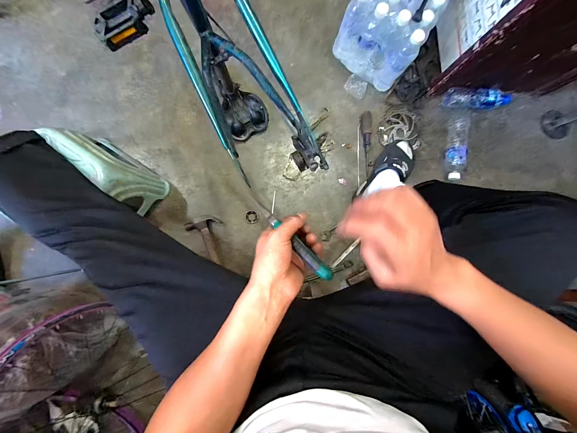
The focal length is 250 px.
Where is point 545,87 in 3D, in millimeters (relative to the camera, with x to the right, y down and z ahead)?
(871, -435, 835)

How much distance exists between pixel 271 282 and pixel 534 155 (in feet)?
3.70

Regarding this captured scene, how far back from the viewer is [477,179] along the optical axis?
2.904ft

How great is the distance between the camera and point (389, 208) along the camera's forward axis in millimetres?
244

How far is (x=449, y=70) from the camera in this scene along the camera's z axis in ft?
2.40

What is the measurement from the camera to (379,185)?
2.462 feet

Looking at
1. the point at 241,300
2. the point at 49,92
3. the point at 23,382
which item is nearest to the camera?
the point at 241,300

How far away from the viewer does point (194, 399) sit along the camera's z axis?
274 millimetres

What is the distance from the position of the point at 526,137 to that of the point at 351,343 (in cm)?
103.7

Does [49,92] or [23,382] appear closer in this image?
[23,382]

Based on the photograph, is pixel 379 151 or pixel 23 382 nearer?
pixel 23 382

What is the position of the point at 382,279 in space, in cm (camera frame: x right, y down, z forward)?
(10.6, 7.0, 27.7)

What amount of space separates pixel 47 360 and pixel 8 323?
106mm

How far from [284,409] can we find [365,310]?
0.630 feet

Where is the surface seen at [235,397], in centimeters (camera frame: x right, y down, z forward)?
(-6.4, 21.8, 29.7)

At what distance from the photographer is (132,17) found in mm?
437

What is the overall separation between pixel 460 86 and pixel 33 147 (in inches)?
46.50

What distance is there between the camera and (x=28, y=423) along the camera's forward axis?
2.215ft

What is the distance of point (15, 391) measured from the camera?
0.47 meters

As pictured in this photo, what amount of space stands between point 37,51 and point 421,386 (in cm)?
132.8

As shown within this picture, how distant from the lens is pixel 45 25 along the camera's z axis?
79.0 cm

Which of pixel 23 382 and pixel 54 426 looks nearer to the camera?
pixel 23 382

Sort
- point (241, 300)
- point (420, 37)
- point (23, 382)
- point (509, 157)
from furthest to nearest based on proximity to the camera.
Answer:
point (509, 157)
point (420, 37)
point (23, 382)
point (241, 300)
